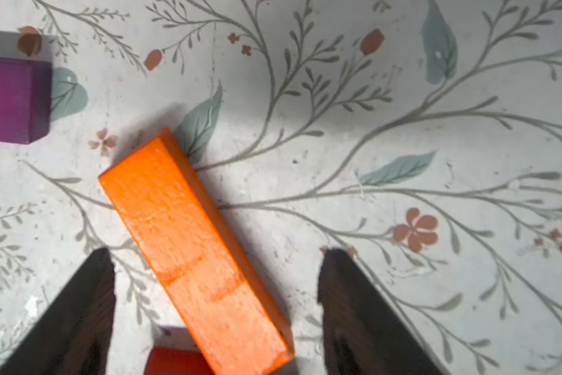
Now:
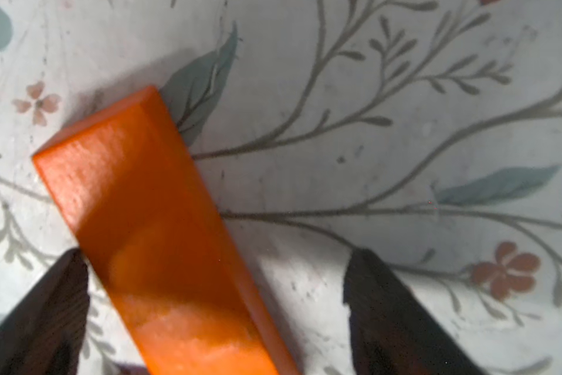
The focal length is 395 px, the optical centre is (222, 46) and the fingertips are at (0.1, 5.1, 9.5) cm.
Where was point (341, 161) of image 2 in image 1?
[295, 162]
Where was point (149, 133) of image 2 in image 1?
[167, 158]
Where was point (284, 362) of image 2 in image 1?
[275, 314]
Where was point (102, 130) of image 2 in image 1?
[140, 158]
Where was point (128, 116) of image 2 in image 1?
[155, 148]
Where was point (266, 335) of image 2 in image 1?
[260, 294]
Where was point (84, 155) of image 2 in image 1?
[130, 175]
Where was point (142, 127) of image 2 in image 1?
[163, 154]
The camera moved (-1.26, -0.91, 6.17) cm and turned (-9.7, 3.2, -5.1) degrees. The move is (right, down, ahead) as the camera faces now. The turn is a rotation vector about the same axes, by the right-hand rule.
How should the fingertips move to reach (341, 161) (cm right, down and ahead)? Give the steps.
Same point in image 1: (295, 162)
Lens distortion: small
With the camera's turn undone = (295, 162) rotated by (9.7, -3.2, 5.1) degrees = (263, 96)
Disparity in x = 263 - 341 = -78 px
Pixels from centre = 263 - 222 = 41 px
Depth = (focal length · move right - pixels from centre · move ahead) / disparity = (395 · (-1.26) - 41 · 6.17) / (-78) = (-497.7 - 252.97) / (-78) = -750.67 / (-78) = 9.6 cm
Right of the camera ≈ 2.9 cm
Down from the camera ≈ 2.6 cm
From the fingertips = (right, down, depth) - fingertips = (2.9, 2.6, 9.6) - (0.1, 5.1, 9.5) = (2.8, -2.5, 0.1) cm
If I closed now, would that point be between the fingertips? no
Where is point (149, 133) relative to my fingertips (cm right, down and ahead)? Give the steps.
Same point in image 1: (167, 158)
Lens distortion: small, but non-square pixels can throw off triangulation
Depth by eye ≈ 8.5 cm
Right of the camera = (x - centre x) · depth / focal length = (149 - 222) · 8.5 / 395 = -1.6 cm
Down from the camera = (y - centre y) · depth / focal length = (133 - 46) · 8.5 / 395 = 1.9 cm
From the fingertips = (right, down, depth) - fingertips = (-1.6, 1.9, 8.5) - (0.1, 5.1, 9.5) = (-1.7, -3.2, -1.0) cm
If I closed now, would that point be between the fingertips? no
